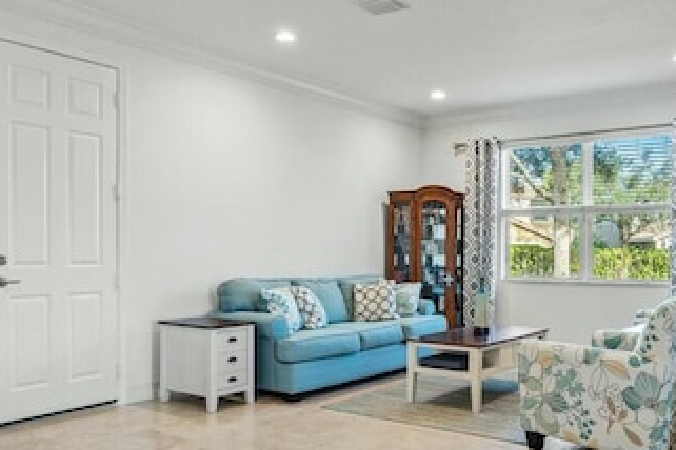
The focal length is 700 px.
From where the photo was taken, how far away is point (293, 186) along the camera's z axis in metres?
6.40

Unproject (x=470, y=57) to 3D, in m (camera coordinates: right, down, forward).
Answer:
(1.05, -1.30, 5.55)

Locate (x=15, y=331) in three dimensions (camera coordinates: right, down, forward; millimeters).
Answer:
(-1927, 653, 4313)

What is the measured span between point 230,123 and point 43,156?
1651mm

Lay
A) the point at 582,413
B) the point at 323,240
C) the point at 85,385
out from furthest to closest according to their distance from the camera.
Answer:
the point at 323,240, the point at 85,385, the point at 582,413

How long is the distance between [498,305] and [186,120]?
12.2 ft

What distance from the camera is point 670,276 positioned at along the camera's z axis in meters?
6.06

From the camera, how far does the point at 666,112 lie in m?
6.30

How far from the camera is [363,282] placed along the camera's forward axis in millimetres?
6447

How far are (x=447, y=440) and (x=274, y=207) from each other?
2.96 meters

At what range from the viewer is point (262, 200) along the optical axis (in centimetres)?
607

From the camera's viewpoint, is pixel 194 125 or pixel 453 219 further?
pixel 453 219

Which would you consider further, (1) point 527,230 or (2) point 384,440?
(1) point 527,230

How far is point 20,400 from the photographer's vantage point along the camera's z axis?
4309mm

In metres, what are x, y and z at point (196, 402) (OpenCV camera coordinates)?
(-1.01, 1.29, 5.00)

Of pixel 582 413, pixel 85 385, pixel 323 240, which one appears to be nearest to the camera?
pixel 582 413

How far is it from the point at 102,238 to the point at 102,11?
1450mm

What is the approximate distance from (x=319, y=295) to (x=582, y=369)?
3077mm

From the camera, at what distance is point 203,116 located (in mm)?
5578

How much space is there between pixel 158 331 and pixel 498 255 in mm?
3677

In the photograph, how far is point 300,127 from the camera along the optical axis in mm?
6477

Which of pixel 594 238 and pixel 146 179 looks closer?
pixel 146 179

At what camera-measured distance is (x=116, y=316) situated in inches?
192
